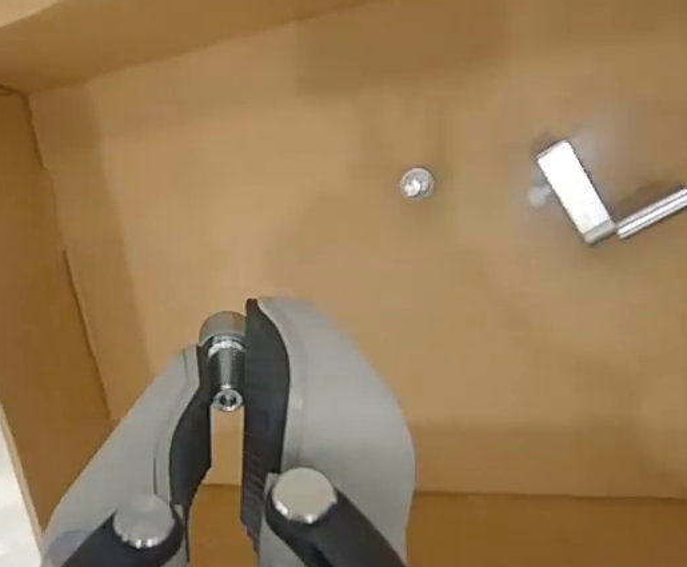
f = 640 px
Assess if pixel x=87, y=32 is at a larger distance from the camera than pixel x=166, y=279.
no
checking depth order, pixel x=498, y=34 or pixel x=314, y=339 nearer the camera?
pixel x=314, y=339
Distance, pixel x=115, y=175 to pixel x=87, y=32 (centimetres)? Just the number.
6.7
How far away from the viewer does pixel x=372, y=48 sit (centimetres)? Just the number.
25.1
